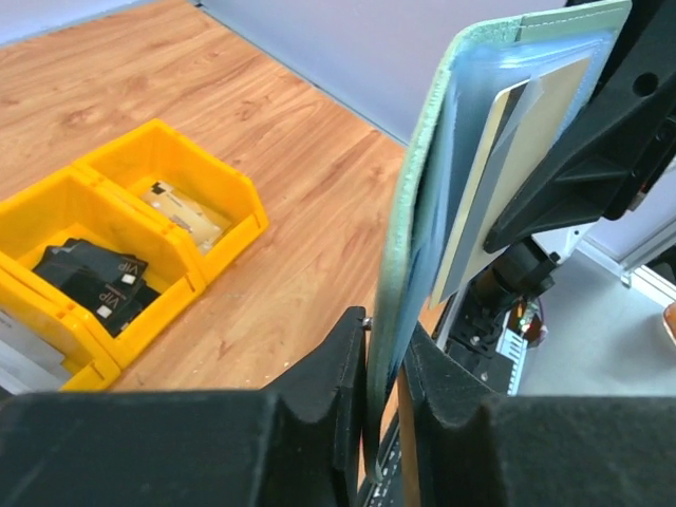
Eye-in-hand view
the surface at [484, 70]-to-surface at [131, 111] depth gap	22 inches
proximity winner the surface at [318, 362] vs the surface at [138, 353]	the surface at [318, 362]
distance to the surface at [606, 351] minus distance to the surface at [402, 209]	24 inches
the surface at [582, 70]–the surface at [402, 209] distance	4 inches
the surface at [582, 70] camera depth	5 inches
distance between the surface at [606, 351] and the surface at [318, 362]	30 inches
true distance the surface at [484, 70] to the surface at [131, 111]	26 inches
